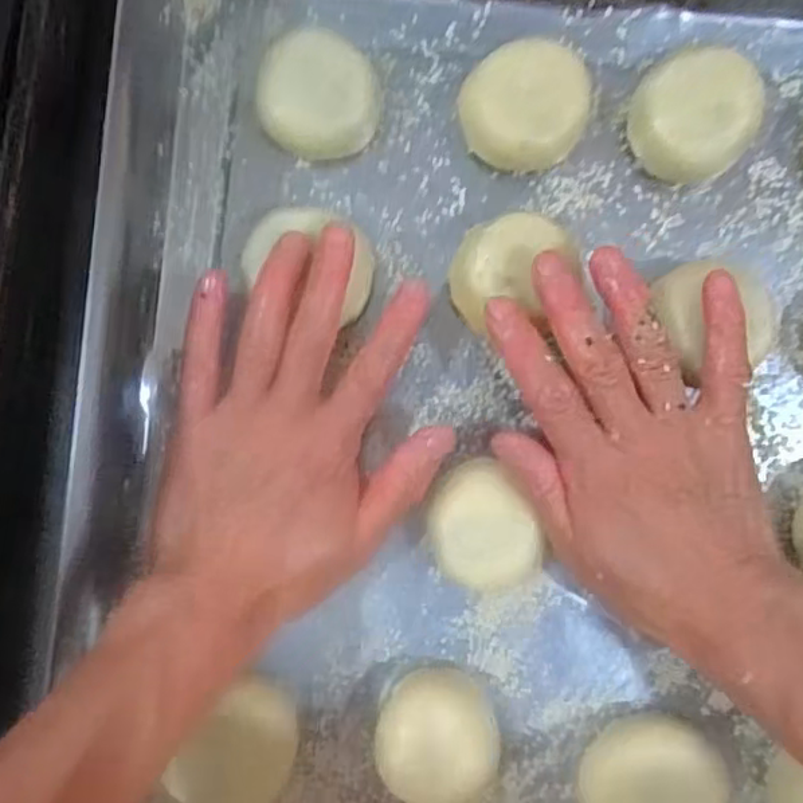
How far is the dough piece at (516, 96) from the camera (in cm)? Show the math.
Endpoints: (527, 37), (527, 173)
Real span ≈ 5.7 cm
Span in the image = 173 - 37 = 136 px
Focal length ≈ 780 px
Distance = focal length * real span / span in the image = 780 * 5.7 / 136 = 32.7 cm
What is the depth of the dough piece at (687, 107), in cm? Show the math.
Endpoints: (626, 114), (763, 114)
Real span ≈ 5.7 cm
Span in the image = 763 - 626 = 137 px
Distance = focal length * real span / span in the image = 780 * 5.7 / 137 = 32.5 cm
